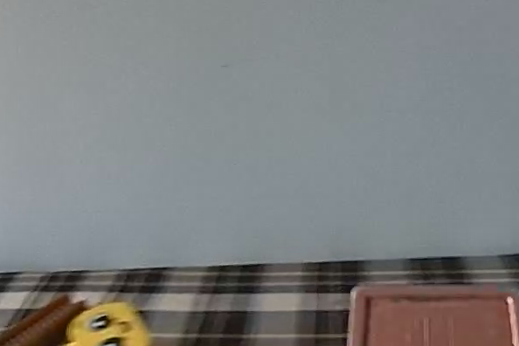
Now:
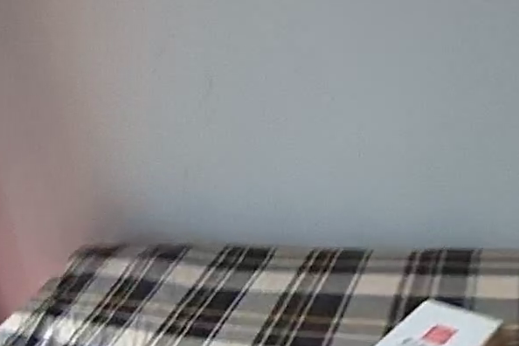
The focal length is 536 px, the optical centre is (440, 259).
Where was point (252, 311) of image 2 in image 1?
out of view
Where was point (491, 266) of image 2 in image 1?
[19, 284]
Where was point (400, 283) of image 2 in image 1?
out of view
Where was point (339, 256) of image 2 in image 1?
out of view
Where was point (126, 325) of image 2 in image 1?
out of view
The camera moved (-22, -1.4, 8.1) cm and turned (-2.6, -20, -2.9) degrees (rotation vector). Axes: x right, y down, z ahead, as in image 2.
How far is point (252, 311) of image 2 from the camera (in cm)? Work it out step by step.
Match in image 1: out of view, so can't triangulate
Depth ≈ 29.1 cm
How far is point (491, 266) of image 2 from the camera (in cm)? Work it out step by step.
Match in image 1: (19, 284)
Lens distortion: too large to triangulate
Depth ≈ 31.7 cm
